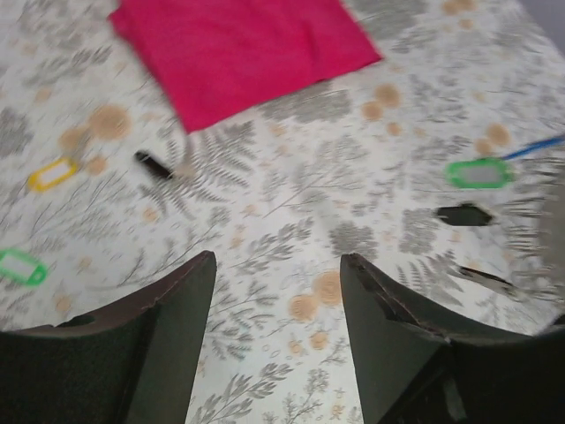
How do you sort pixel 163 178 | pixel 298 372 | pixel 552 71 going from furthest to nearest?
pixel 552 71
pixel 163 178
pixel 298 372

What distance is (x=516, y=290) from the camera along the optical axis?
0.437 meters

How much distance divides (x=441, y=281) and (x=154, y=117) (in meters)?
0.397

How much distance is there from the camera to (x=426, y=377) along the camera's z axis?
0.210 ft

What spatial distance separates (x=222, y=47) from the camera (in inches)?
16.87

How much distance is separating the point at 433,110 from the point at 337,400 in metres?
0.408

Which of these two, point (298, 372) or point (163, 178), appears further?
point (163, 178)

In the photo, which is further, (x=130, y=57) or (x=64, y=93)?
(x=130, y=57)

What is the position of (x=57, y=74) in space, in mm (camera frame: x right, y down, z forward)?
(-262, -164, 391)

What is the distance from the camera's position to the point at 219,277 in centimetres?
36.2

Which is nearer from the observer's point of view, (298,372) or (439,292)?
(298,372)

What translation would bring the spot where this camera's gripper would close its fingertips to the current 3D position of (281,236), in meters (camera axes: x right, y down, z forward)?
(0.000, 0.004, 0.241)

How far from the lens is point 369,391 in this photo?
10.6 centimetres

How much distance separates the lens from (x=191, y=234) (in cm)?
36.9

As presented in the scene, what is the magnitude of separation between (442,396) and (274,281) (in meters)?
0.318

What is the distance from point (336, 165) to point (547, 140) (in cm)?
36.1

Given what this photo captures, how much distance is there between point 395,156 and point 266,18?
0.840ft

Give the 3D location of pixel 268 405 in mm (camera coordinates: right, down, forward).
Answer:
(-16, 185, 335)

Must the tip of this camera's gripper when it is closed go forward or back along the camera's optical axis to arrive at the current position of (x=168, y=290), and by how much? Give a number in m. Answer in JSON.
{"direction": "back", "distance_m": 0.052}

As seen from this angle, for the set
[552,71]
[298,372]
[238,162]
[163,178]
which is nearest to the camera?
[298,372]

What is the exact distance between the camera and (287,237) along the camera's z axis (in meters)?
0.392

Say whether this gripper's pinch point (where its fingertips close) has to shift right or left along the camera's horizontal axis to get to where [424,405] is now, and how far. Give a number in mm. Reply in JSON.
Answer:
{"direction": "right", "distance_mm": 32}

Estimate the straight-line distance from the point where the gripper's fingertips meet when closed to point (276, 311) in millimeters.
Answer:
230

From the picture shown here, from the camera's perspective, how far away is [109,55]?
16.24 inches

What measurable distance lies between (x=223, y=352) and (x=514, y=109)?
0.560 meters

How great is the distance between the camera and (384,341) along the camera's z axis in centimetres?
9.0

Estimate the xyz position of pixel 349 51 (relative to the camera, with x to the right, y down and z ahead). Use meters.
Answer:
(0.090, -0.230, 0.475)
